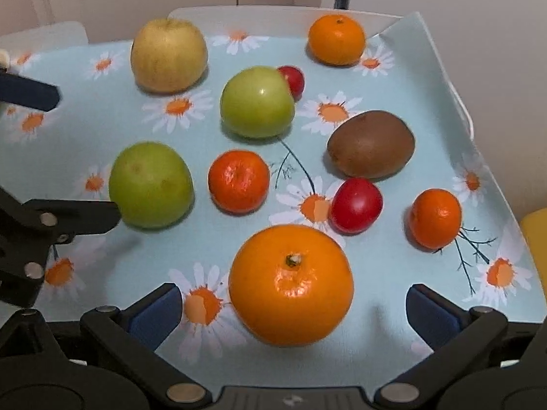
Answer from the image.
**Would the camera flash's light be stronger by the time it reached the kiwi than at the large orange near (x=291, y=284)?**
no

**Drawing a vertical line through the large orange near (x=291, y=284), how many of the yellow pear and the large orange near (x=291, y=284) lie strictly to its left in the picture: one or none?**
one

**A box must be placed so both the yellow pear and the kiwi are to its right in the image. Which one should it sit just beside, the kiwi or the yellow pear?**
the yellow pear

**If each half of the frame held a separate inventory, which half's inventory, left or right, would contain the kiwi?**
right

